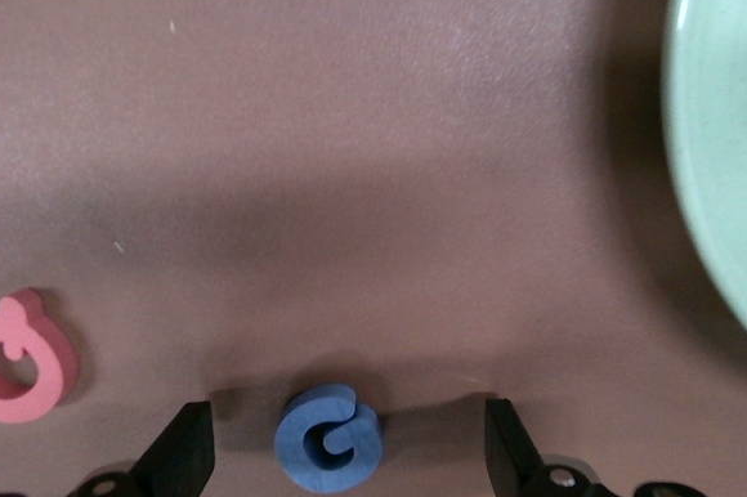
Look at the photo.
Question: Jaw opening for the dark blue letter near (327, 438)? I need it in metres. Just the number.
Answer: 0.032

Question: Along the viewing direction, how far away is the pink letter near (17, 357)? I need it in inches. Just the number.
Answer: 5.5

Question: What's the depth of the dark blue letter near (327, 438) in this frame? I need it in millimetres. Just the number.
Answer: 145

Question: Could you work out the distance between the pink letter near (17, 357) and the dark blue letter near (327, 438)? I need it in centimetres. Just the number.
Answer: 9.1

